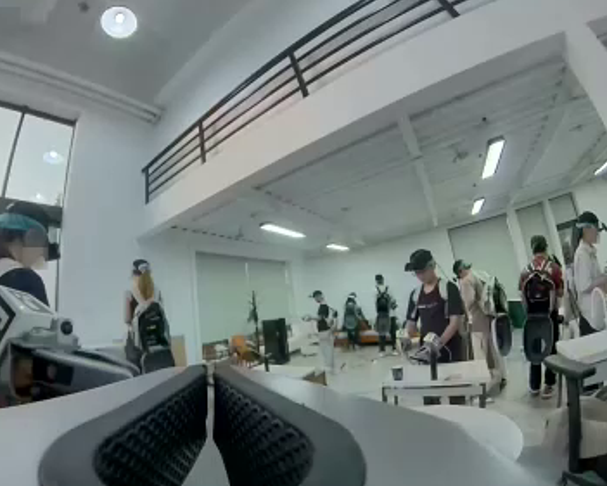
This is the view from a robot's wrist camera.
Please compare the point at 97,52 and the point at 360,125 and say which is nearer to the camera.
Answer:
point at 360,125
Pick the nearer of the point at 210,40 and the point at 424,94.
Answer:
point at 424,94
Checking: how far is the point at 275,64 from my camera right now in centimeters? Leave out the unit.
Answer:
278
